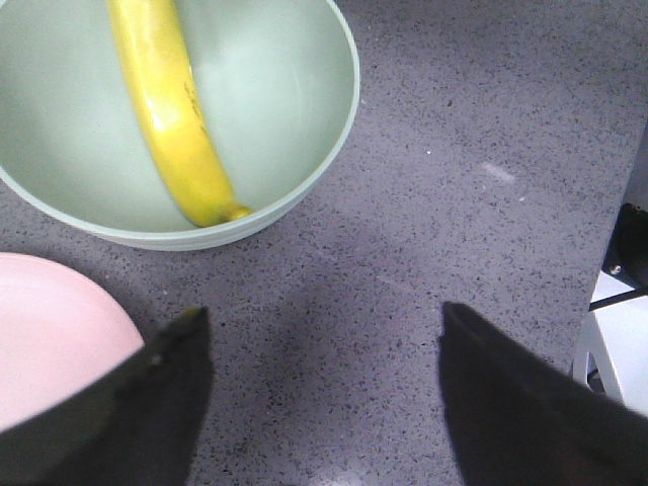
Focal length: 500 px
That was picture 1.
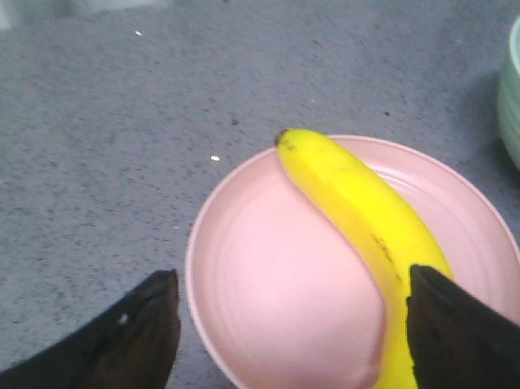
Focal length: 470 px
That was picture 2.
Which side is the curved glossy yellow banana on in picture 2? Right
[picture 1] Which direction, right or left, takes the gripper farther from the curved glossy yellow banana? Right
